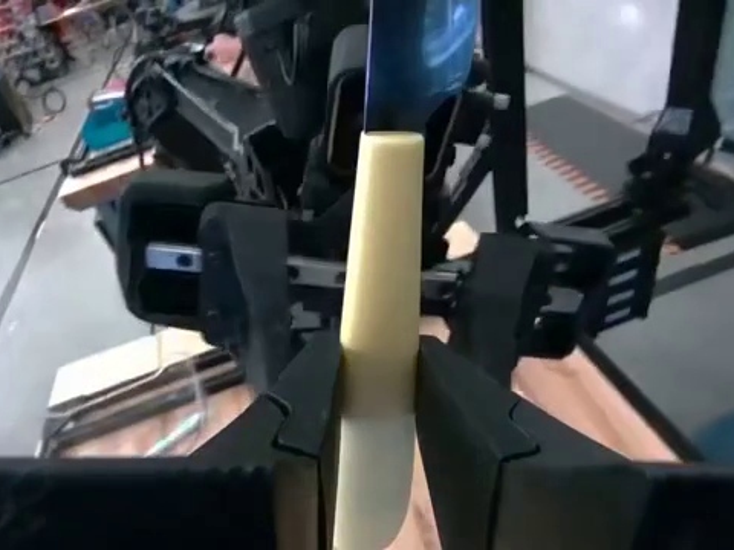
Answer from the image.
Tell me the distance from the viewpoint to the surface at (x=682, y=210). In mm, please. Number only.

776

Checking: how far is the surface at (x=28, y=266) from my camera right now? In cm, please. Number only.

303.7

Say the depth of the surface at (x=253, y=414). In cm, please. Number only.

6.9

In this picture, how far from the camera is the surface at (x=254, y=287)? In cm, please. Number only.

15.5

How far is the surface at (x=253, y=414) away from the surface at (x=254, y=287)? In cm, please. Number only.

8.9

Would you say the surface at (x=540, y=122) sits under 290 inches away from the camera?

yes

